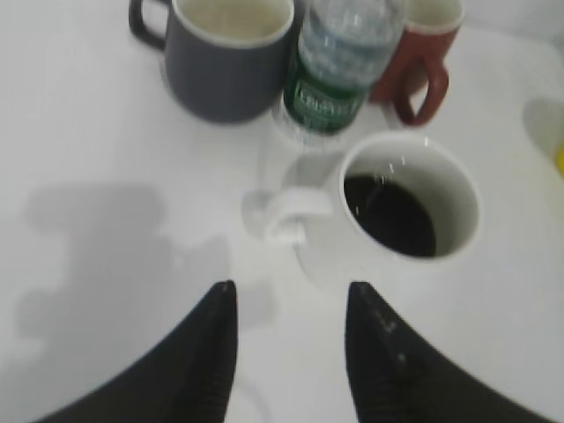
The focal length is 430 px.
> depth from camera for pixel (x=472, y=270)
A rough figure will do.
Around 31 centimetres
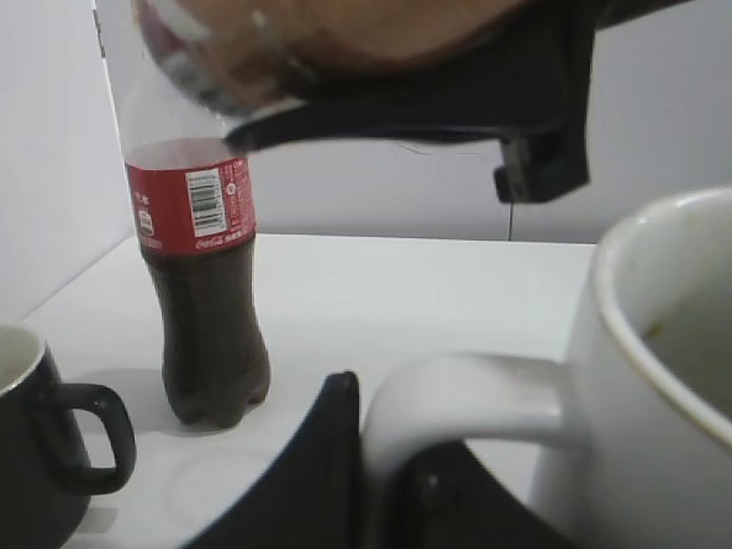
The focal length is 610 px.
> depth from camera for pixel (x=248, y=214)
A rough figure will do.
Around 32 centimetres
